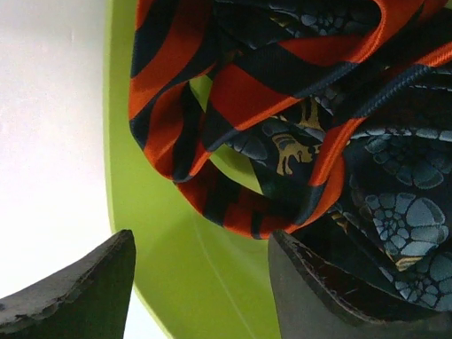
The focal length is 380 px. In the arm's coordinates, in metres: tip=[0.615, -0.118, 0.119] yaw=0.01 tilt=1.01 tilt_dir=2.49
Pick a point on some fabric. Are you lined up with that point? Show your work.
Fabric: pixel (432, 190)
Where the gripper would land if lowered straight down: (310, 197)
Error right in the image ≈ 0.051 m
Error up in the image ≈ 0.015 m
Image right, in the arm's axes = (cos(yaw), sin(yaw)) = (cos(0.01), sin(0.01)) = (1.000, 0.010)
Image up, in the arm's axes = (-sin(yaw), cos(yaw)) = (-0.010, 1.000)
Move = error right × image right + error up × image up = 0.051 × (1.000, 0.010) + 0.015 × (-0.010, 1.000) = (0.051, 0.016) m
New position = tip + move = (0.615, -0.118) + (0.051, 0.016) = (0.666, -0.102) m
Length of the move = √(0.051² + 0.016²) = 0.053 m
Lined up (within 0.02 m)? 0.053 ≥ 0.02, so no
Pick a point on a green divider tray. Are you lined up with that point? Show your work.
Green divider tray: pixel (202, 271)
Where the gripper would land if lowered straight down: (310, 197)
Error right in the image ≈ -0.090 m
Error up in the image ≈ -0.084 m
Image right, in the arm's axes = (cos(yaw), sin(yaw)) = (cos(0.01), sin(0.01)) = (1.000, 0.010)
Image up, in the arm's axes = (-sin(yaw), cos(yaw)) = (-0.010, 1.000)
Move = error right × image right + error up × image up = -0.090 × (1.000, 0.010) + (-0.084) × (-0.010, 1.000) = (-0.089, -0.085) m
New position = tip + move = (0.615, -0.118) + (-0.089, -0.085) = (0.526, -0.203) m
Length of the move = √((-0.089)² + (-0.085)²) = 0.123 m
Lined up (within 0.02 m)? 0.123 ≥ 0.02, so no
